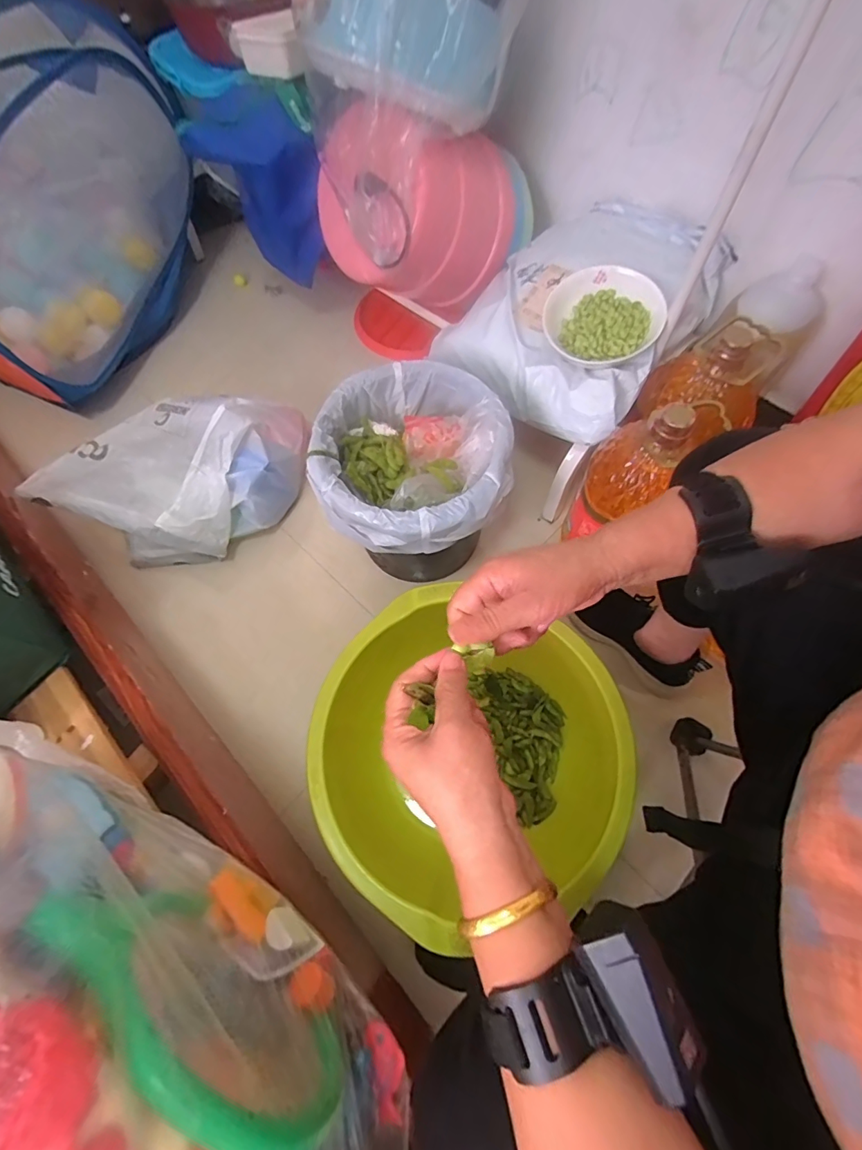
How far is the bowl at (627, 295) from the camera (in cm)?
74.7
